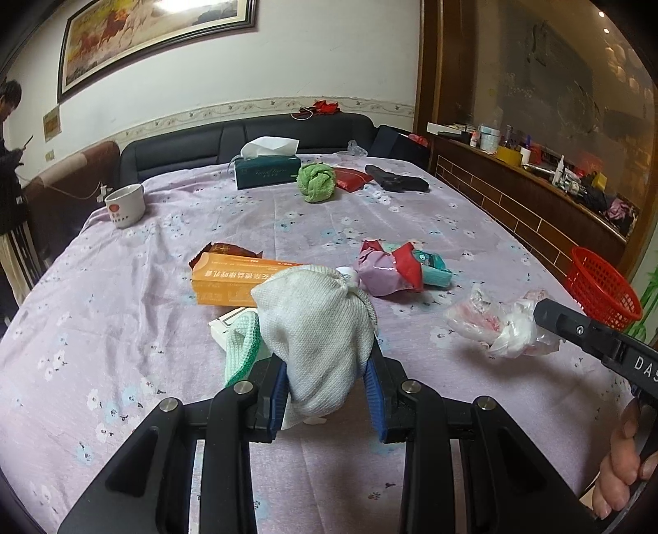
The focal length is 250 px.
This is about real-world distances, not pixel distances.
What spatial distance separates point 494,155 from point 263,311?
3.432 ft

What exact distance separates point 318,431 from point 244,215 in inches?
13.65

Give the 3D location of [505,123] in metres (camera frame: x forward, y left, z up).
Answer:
(0.831, -0.856, 0.722)

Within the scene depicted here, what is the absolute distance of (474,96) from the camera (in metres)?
1.027

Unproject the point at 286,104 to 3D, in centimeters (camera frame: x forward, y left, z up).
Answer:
(143.7, 28.5, 116.3)

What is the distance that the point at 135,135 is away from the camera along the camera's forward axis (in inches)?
50.83

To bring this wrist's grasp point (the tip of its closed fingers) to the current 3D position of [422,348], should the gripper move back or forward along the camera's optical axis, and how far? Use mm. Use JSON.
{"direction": "forward", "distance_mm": 72}

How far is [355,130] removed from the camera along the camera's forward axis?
141.4 cm

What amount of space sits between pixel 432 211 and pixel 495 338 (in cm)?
35.5

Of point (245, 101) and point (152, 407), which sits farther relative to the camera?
point (245, 101)

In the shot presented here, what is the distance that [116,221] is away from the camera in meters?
0.352

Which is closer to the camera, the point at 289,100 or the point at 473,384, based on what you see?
the point at 473,384

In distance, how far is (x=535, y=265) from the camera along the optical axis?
0.306 meters

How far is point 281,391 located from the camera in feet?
0.270

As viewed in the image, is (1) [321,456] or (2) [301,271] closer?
(2) [301,271]

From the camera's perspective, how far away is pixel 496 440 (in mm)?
46

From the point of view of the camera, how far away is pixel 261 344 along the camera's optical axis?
0.345 feet

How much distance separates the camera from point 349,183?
1.640ft

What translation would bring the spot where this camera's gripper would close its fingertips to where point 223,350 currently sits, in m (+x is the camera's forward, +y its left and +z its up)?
(0.061, 0.087, -0.029)

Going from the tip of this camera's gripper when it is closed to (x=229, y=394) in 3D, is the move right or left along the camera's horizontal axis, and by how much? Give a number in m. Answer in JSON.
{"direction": "left", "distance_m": 0.032}

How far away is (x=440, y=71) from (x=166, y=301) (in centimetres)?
159.5

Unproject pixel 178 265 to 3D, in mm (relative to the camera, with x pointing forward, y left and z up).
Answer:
(279, 188, 10)

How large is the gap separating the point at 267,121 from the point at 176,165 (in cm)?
64.8

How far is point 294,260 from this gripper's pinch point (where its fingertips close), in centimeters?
18.1

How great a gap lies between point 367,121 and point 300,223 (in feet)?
4.704

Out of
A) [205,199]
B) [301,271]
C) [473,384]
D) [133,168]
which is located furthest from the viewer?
[133,168]

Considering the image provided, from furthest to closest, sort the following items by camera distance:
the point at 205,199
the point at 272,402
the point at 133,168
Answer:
the point at 133,168 → the point at 205,199 → the point at 272,402
